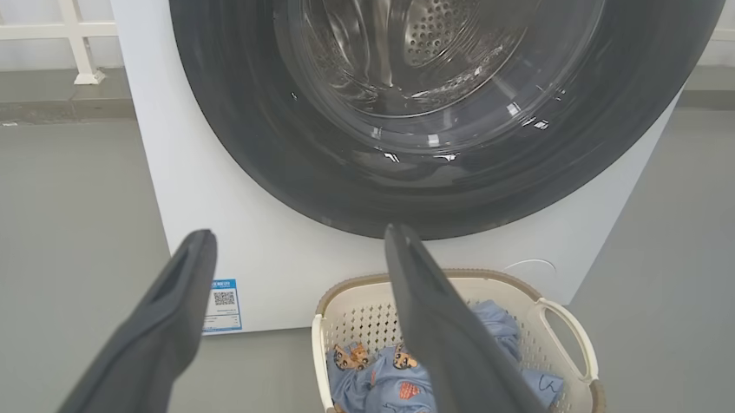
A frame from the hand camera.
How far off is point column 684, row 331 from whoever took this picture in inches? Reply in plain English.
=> Point column 684, row 331 lies at roughly 28.3 inches from the camera.
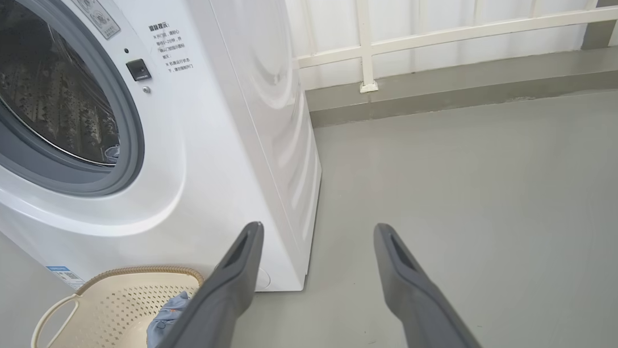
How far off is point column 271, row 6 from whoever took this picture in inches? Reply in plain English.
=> Point column 271, row 6 lies at roughly 19.4 inches from the camera.
